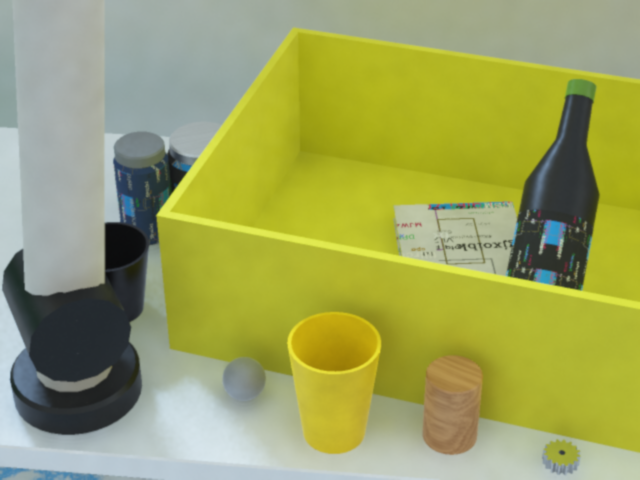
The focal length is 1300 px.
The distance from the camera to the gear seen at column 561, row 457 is 3.9 ft.
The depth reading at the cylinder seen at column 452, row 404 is 3.9 ft.
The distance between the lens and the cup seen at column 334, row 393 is 3.8 ft.
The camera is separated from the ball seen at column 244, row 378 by 4.1 ft.
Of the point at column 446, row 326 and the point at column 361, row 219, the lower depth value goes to the point at column 446, row 326.
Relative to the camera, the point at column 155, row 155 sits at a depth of 4.6 ft.
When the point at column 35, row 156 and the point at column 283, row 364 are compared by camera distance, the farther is the point at column 283, row 364.
